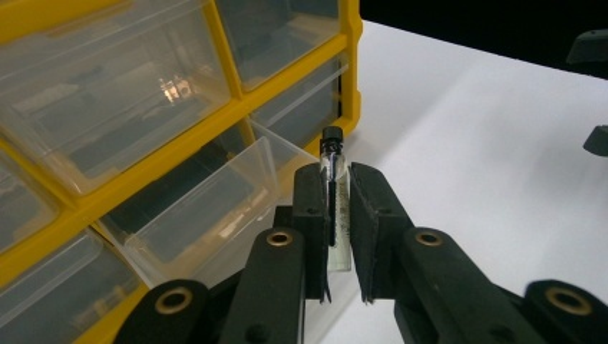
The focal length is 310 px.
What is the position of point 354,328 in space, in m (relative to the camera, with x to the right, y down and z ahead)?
(0.037, 0.116, 0.228)

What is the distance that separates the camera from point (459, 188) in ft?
0.982

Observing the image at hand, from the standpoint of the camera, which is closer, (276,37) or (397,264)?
(397,264)

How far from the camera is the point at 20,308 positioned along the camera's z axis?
0.164m

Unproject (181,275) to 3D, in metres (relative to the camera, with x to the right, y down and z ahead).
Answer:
(-0.100, 0.084, 0.252)

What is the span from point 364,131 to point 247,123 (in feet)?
0.568

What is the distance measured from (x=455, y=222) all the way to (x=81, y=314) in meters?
0.300

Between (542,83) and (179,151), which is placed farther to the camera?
(542,83)

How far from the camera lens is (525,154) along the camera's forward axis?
12.51 inches

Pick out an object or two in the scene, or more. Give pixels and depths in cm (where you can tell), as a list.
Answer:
- small glass vial (333, 197)
- clear drawer (208, 208)
- organizer (144, 92): 17.7 cm

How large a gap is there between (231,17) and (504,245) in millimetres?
271

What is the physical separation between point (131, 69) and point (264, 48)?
0.308 ft

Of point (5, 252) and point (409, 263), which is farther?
point (5, 252)

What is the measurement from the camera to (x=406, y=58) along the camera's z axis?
0.463m

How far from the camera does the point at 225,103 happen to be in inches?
8.77

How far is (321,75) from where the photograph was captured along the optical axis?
0.898 feet

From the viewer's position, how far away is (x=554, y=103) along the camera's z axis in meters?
0.362

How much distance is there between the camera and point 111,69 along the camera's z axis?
0.158m
